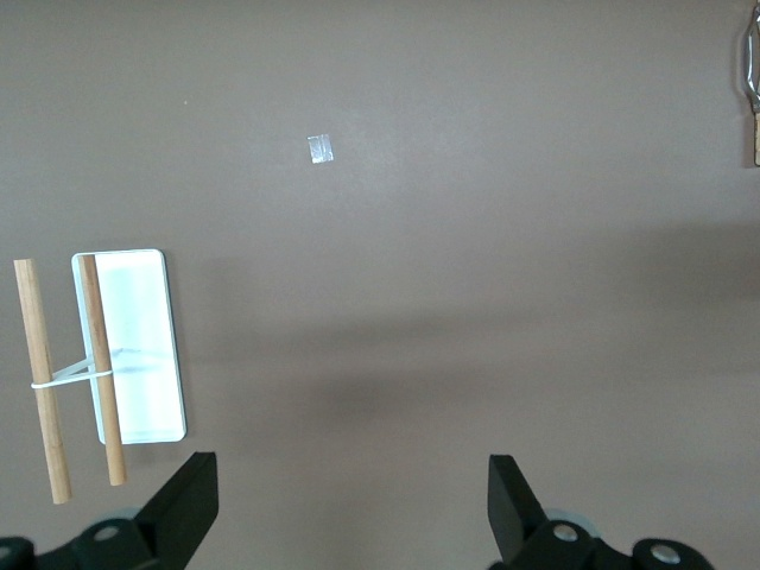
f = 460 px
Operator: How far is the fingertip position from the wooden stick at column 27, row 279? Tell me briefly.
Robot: roughly 16.0 inches
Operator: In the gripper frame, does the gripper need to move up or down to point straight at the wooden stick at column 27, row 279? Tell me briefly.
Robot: It's up in the gripper's frame.
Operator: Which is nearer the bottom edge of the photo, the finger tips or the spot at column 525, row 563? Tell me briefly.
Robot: The spot at column 525, row 563 is nearer the bottom of the photo than the finger tips.
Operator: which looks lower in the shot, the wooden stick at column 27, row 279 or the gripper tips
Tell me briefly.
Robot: The gripper tips are lower in the shot.
